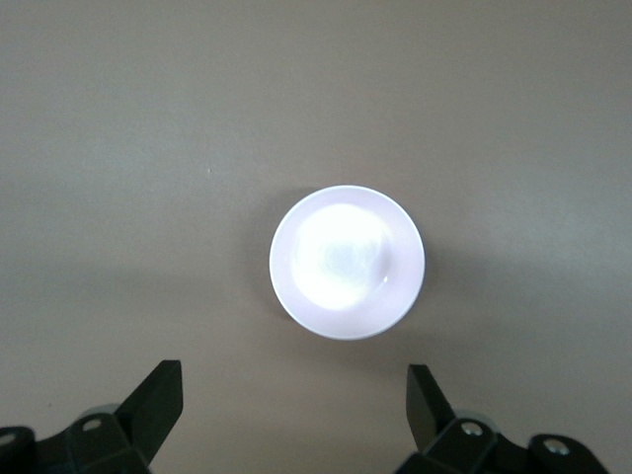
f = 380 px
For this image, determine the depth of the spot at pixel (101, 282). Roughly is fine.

The depth is 33 centimetres.

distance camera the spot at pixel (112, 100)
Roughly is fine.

About 33 centimetres from the camera.

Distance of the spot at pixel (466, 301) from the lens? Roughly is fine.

I'd estimate 34 centimetres.

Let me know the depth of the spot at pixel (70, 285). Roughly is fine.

The spot at pixel (70, 285) sits about 33 centimetres away.

